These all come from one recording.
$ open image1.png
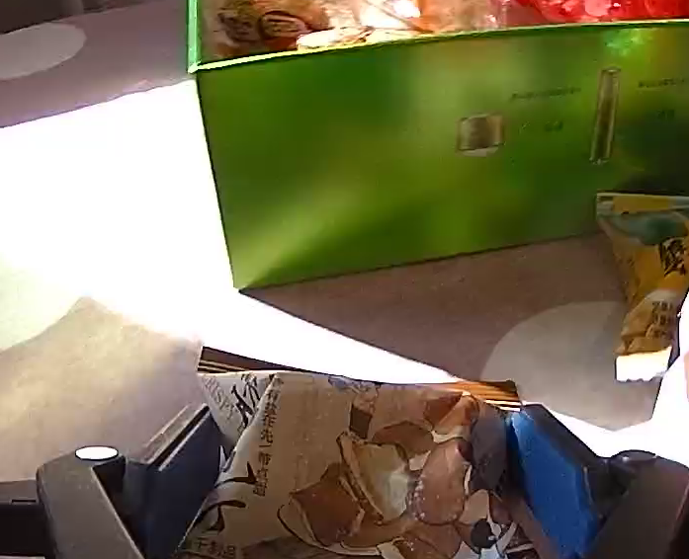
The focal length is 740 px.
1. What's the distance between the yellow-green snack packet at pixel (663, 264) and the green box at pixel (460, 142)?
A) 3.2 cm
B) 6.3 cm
B) 6.3 cm
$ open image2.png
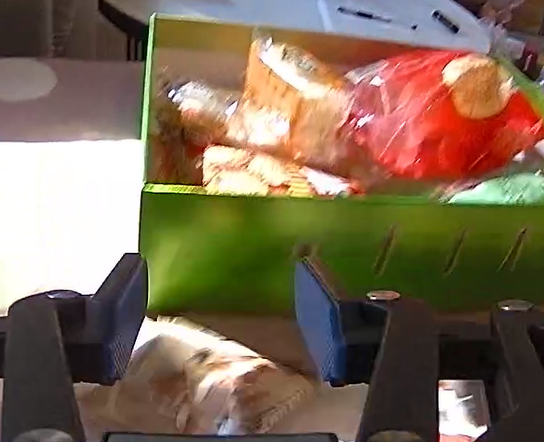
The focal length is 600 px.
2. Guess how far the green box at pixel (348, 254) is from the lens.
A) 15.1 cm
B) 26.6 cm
B) 26.6 cm
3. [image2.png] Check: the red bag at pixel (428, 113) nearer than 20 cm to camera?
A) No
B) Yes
A) No
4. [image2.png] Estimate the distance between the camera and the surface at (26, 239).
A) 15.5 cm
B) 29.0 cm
B) 29.0 cm
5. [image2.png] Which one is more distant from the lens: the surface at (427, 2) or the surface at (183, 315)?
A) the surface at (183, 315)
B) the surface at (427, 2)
B) the surface at (427, 2)
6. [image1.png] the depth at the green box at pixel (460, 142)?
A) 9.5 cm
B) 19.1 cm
B) 19.1 cm
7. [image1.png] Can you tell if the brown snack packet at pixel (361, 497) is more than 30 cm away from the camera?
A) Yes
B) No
B) No
